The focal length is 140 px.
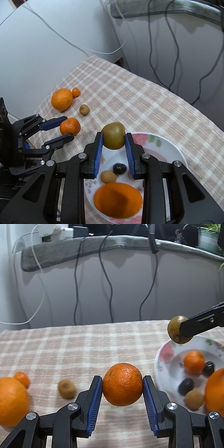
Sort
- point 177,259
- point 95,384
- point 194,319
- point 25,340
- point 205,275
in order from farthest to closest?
point 205,275 → point 177,259 → point 25,340 → point 194,319 → point 95,384

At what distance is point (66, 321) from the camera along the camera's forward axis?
0.518 meters

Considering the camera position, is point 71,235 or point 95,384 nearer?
point 95,384

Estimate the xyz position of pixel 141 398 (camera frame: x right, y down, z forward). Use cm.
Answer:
(4.0, 8.7, 18.4)

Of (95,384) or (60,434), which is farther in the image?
(95,384)

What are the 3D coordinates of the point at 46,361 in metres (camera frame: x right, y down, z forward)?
(-0.119, 0.045, 0.237)

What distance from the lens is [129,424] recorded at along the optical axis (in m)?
0.154

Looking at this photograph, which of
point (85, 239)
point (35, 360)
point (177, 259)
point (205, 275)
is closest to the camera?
point (35, 360)

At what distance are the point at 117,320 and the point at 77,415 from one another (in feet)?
1.573

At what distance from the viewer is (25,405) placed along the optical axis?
145 mm

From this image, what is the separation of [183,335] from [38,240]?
559mm

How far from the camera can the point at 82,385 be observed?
0.201 metres

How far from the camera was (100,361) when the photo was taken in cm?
23.8

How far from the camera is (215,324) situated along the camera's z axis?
0.109 meters

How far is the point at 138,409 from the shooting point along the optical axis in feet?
0.559

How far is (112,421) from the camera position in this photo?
6.20 inches

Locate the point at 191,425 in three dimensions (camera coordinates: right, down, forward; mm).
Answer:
(41, 47, 55)

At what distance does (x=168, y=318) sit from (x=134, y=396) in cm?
50.9

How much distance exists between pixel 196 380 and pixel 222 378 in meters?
0.067

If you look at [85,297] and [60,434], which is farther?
[85,297]

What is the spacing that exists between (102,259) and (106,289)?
0.102 meters

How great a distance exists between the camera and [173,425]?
6.1 centimetres

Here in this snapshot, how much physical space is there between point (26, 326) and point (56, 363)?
14.23 inches
